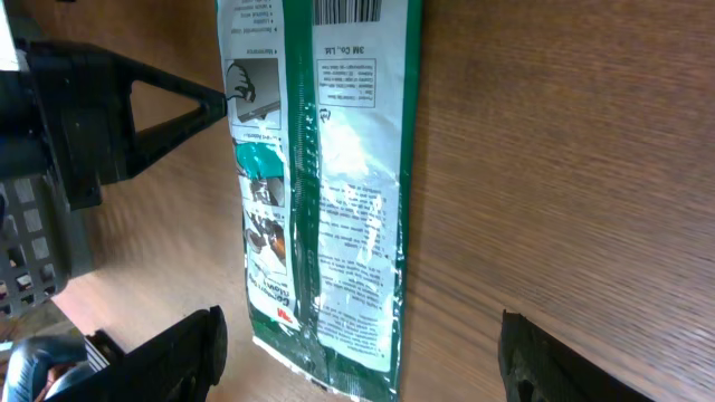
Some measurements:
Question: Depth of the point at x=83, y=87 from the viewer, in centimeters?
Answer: 15.7 cm.

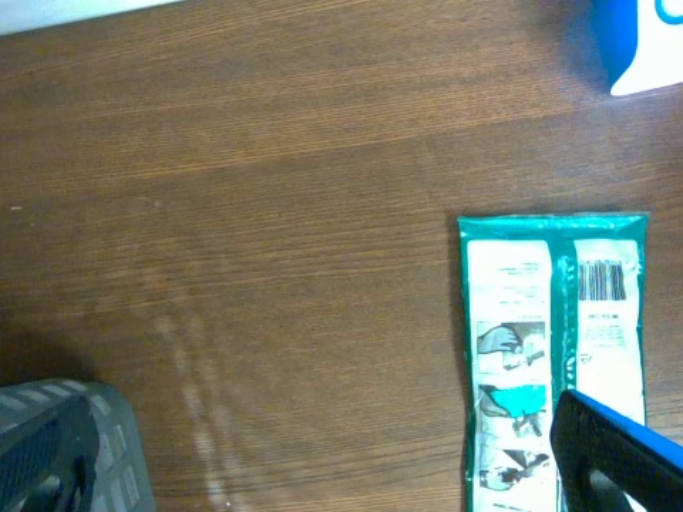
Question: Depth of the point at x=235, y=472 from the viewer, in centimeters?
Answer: 37.4 cm.

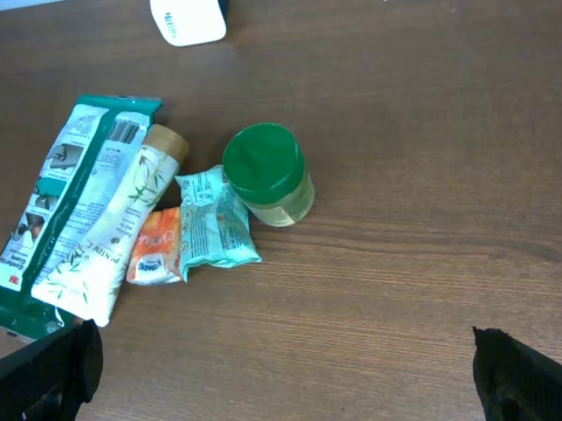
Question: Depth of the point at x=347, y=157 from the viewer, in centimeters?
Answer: 39.6 cm.

